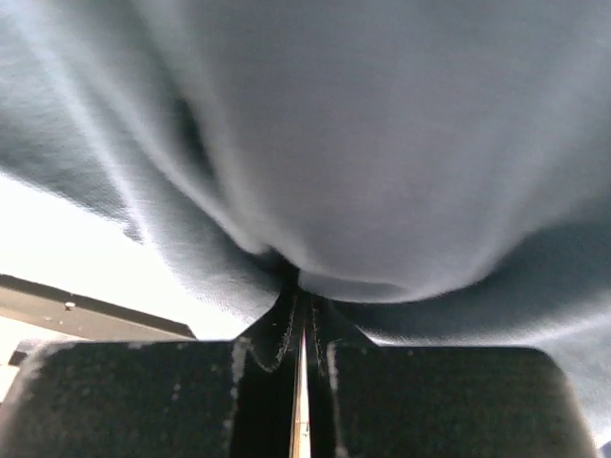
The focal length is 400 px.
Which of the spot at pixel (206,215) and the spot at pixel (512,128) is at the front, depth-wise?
The spot at pixel (512,128).

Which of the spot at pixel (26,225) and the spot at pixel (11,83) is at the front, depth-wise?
The spot at pixel (11,83).

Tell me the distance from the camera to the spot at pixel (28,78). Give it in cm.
The depth is 9.0 centimeters.

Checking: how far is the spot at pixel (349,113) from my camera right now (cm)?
Roughly 8.5 centimeters from the viewpoint.

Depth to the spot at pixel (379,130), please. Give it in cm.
8.8 centimeters from the camera.

